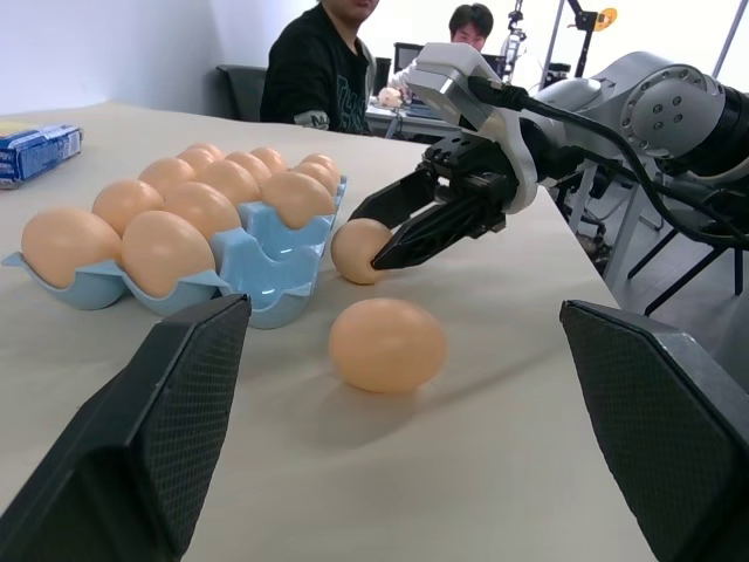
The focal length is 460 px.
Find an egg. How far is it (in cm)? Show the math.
Position in the image: (66, 239)
Edge pixels: (52, 208), (80, 266)
Apparent span = sqrt((80 - 52)**2 + (266 - 208)**2) = 64 px
Real span ~ 3.2 cm
Depth = focal length * real span / apparent span = 460 * 3.2 / 64 = 23.0 cm
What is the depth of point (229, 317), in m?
0.089
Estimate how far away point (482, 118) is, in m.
0.270
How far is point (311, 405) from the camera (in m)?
0.187
